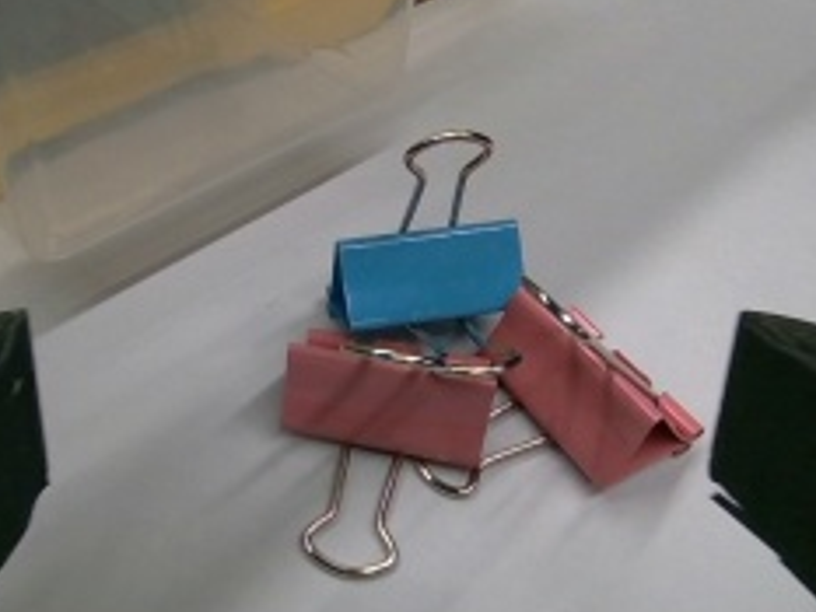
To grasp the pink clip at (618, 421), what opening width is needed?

About 22 millimetres.

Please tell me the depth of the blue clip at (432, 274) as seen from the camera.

167 millimetres.

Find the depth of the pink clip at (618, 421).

I'd say 148 millimetres.

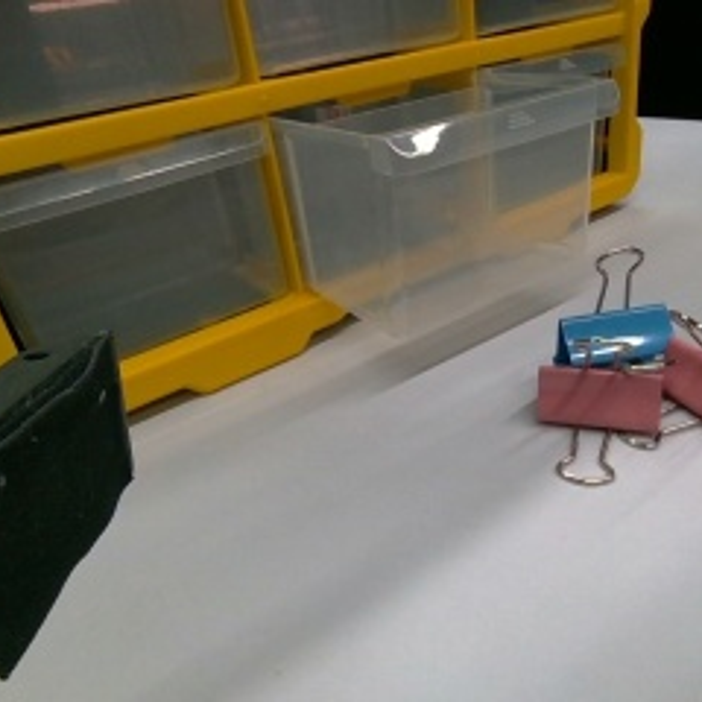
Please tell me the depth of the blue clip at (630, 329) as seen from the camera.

239 millimetres.

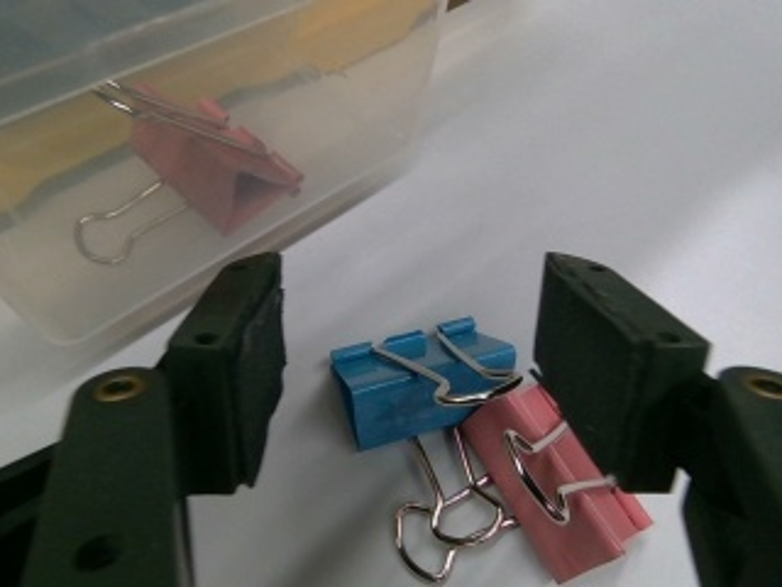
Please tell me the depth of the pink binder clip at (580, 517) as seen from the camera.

113 millimetres.

